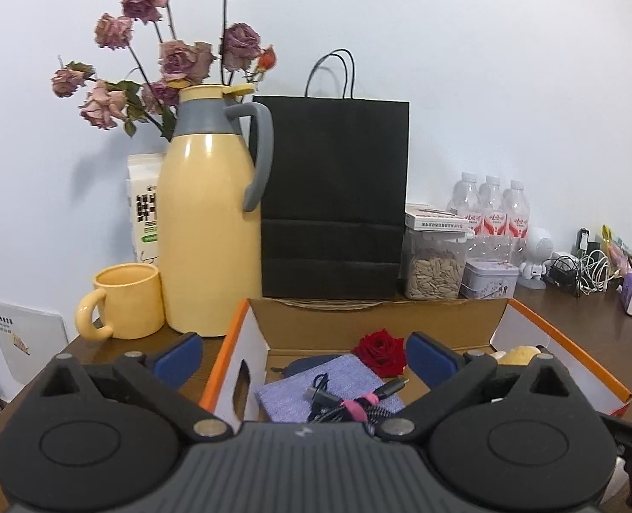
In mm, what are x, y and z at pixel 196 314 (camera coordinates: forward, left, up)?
(370, 147, -71)

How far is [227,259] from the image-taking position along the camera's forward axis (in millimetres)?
367

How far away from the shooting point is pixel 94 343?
32.8cm

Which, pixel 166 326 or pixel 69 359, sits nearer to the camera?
pixel 69 359

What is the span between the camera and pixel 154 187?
419mm

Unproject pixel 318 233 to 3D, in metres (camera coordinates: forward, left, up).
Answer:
(0.504, -0.005, 0.036)

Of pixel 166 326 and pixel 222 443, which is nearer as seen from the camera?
pixel 222 443

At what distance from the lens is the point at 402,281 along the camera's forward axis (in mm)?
561

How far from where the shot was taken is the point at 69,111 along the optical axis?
1.706ft

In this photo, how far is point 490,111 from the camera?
0.56m

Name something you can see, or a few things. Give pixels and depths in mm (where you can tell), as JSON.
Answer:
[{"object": "pink tie", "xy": [350, 404]}, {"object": "yellow thermos", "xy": [208, 226], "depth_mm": 349}, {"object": "open cardboard box", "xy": [238, 345], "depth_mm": 262}, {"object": "yellow mug", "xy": [125, 302], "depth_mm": 339}, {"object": "black paper bag", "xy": [333, 200], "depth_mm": 494}, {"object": "lilac cloth pouch", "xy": [349, 374], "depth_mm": 262}]

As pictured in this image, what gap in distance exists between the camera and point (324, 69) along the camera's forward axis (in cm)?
53.4

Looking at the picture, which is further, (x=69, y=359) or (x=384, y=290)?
(x=384, y=290)

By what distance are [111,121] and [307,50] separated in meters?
0.38

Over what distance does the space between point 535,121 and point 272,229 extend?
640 millimetres

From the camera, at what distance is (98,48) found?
484 millimetres

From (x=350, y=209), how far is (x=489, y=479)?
47.1 centimetres

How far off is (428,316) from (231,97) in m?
0.35
